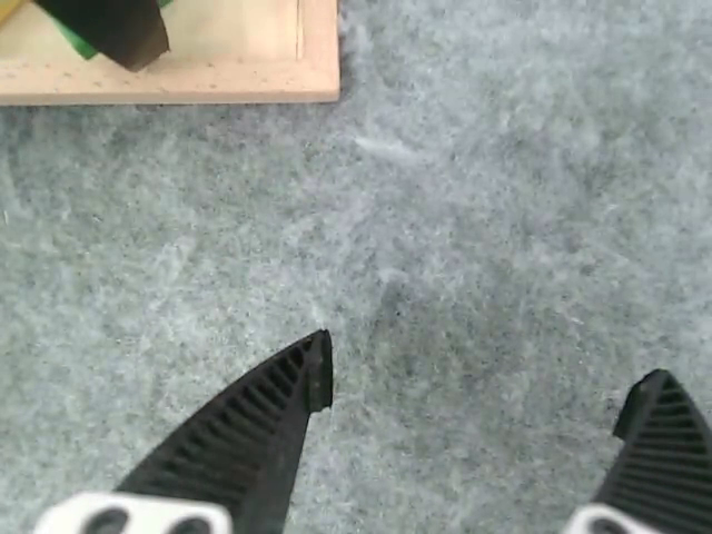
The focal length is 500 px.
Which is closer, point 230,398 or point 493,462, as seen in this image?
point 230,398

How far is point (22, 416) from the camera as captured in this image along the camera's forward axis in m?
0.15

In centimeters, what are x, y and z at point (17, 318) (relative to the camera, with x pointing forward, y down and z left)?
(14.6, 1.5, 10.2)

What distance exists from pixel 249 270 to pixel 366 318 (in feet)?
0.13

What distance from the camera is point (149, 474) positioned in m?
0.08

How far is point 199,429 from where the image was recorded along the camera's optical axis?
93mm

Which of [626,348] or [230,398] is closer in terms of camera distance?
[230,398]

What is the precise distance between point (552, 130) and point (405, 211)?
0.175 ft

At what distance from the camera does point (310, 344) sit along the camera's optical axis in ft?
0.41

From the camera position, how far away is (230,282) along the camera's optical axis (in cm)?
15.1

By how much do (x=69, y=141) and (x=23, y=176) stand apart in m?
0.02

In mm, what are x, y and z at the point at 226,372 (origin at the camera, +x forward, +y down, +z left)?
(151, 31, 42)

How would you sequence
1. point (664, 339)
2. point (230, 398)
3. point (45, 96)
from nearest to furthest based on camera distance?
point (230, 398) < point (45, 96) < point (664, 339)

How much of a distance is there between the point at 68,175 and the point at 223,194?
0.04m

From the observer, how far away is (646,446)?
0.09 metres

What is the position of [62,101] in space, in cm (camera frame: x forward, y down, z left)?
(14.4, -4.7, 8.7)

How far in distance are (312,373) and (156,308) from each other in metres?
0.06

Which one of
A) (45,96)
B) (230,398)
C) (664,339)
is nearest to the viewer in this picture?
(230,398)

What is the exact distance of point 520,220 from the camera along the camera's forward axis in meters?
0.16

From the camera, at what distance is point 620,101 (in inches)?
6.35

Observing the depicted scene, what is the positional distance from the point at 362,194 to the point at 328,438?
0.07 m

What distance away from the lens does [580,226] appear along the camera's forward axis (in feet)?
0.52

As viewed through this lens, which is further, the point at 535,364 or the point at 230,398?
the point at 535,364
